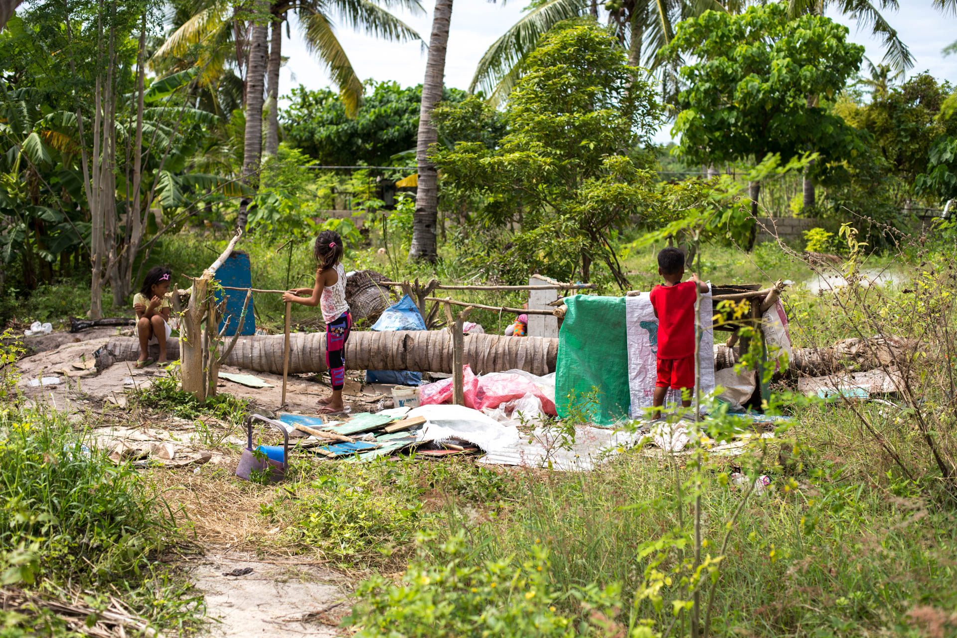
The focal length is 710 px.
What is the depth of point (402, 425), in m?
4.71
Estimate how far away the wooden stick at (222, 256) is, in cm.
531.6
